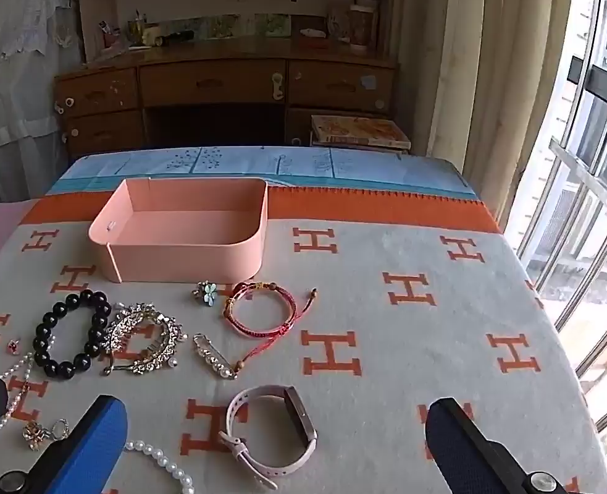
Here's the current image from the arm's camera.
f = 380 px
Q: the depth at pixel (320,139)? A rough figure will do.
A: The depth is 37 inches.
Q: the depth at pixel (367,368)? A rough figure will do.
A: The depth is 11 inches.
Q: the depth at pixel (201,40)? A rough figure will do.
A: The depth is 57 inches.
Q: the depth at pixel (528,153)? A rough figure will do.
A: The depth is 19 inches.
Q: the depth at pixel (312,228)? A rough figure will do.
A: The depth is 17 inches.
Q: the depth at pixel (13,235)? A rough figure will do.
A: The depth is 16 inches.
